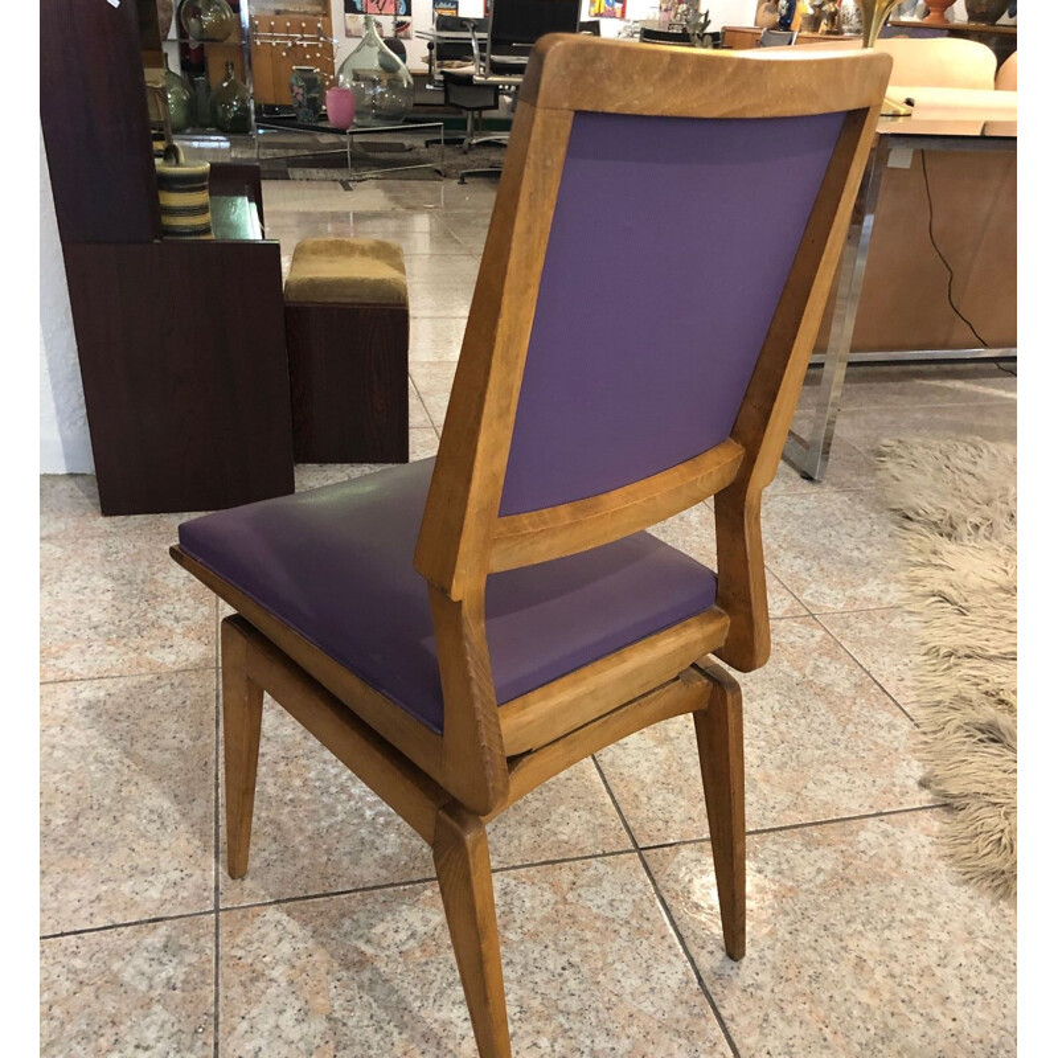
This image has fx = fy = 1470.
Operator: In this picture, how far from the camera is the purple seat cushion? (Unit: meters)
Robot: 1.51 m
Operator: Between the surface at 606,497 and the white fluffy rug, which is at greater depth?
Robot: the white fluffy rug
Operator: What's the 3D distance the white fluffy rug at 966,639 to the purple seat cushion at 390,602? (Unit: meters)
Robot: 1.02 m
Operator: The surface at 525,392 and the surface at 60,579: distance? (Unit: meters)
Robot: 1.11 m
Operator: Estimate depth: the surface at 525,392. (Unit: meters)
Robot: 1.35 m
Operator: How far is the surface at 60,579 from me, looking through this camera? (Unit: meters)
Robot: 2.19 m
